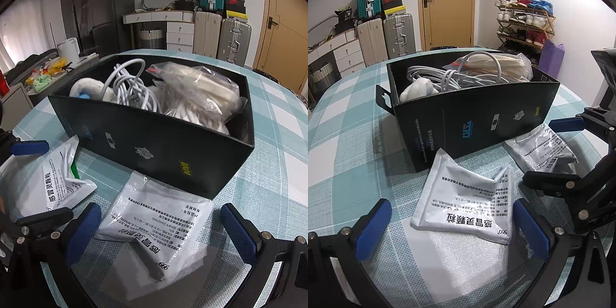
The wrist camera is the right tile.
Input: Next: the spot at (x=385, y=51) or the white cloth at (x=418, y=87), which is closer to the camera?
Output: The white cloth at (x=418, y=87) is nearer.
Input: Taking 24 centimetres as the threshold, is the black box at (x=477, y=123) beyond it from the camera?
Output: no
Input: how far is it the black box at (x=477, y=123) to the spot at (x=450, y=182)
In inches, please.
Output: My estimate is 2.1 inches.
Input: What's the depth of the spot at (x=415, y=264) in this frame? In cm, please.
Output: Roughly 8.2 centimetres from the viewpoint.
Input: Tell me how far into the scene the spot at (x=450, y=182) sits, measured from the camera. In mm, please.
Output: I'd say 110 millimetres.
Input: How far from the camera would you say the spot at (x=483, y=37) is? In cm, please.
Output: Somewhere near 185.7 centimetres.
